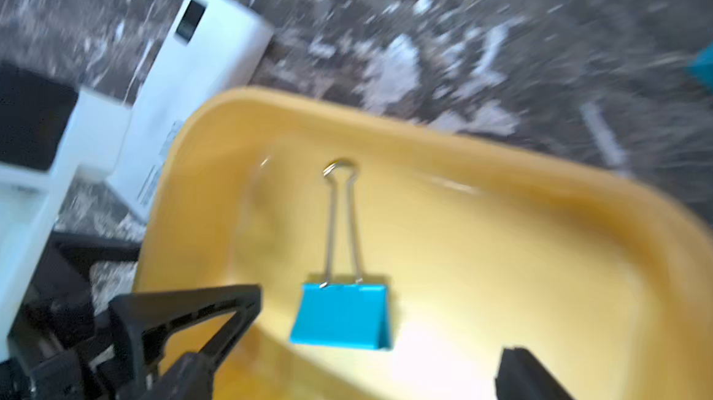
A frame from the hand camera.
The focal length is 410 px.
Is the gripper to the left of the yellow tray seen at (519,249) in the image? yes
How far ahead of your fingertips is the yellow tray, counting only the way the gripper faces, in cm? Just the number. 10.0
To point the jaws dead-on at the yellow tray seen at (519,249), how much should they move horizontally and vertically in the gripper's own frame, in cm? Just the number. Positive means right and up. 8.4, -4.9
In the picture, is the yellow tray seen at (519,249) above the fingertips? yes
